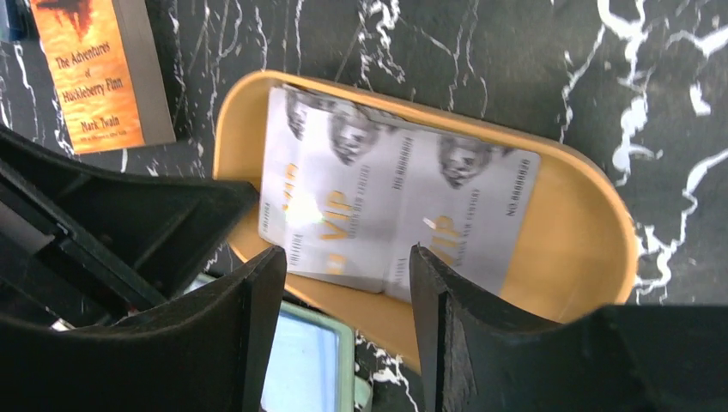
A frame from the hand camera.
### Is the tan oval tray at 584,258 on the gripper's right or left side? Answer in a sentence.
Measured against the claw, the tan oval tray at 584,258 lies right.

